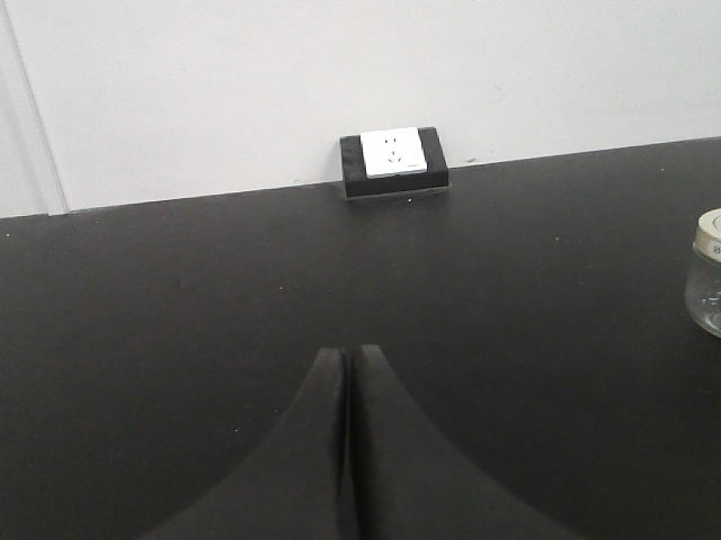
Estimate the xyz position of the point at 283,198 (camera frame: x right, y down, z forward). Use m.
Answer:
(-0.093, -0.066, 0.804)

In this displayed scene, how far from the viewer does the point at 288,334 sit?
1.537 ft

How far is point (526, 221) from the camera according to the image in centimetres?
64.2

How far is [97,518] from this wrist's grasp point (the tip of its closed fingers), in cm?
26.8

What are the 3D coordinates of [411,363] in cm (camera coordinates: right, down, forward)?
(4.8, 8.9, 41.2)

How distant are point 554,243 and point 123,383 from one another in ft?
1.410

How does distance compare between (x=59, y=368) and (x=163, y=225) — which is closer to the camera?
(x=59, y=368)

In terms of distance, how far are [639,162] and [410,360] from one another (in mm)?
569

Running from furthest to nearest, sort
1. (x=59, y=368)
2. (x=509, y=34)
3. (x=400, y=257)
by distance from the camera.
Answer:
1. (x=509, y=34)
2. (x=400, y=257)
3. (x=59, y=368)

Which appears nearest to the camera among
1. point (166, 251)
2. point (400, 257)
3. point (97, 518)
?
point (97, 518)

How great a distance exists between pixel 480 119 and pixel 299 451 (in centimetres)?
82.6

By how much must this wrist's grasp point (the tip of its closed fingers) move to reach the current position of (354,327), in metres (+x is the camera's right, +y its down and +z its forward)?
(0.006, 0.041, 0.347)

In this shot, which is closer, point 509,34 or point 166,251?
point 166,251

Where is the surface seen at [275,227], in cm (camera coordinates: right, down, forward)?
(-9.1, -2.1, 70.1)

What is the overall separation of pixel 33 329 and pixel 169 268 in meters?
0.146

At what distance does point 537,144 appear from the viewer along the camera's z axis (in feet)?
2.846

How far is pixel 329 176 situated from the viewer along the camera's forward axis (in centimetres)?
86.2

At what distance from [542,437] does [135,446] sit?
0.841ft

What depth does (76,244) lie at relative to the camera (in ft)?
2.336

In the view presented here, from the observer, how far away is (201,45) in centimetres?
77.4

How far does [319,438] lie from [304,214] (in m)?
0.661

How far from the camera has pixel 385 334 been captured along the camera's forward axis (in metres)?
0.453

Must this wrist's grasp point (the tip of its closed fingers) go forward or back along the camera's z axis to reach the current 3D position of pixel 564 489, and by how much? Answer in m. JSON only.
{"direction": "forward", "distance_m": 0.178}

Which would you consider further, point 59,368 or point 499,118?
point 499,118

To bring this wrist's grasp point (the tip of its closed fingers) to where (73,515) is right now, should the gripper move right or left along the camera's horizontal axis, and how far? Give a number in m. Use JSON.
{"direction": "left", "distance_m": 0.155}

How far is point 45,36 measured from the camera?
2.478 ft

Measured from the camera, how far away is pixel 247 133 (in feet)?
2.711
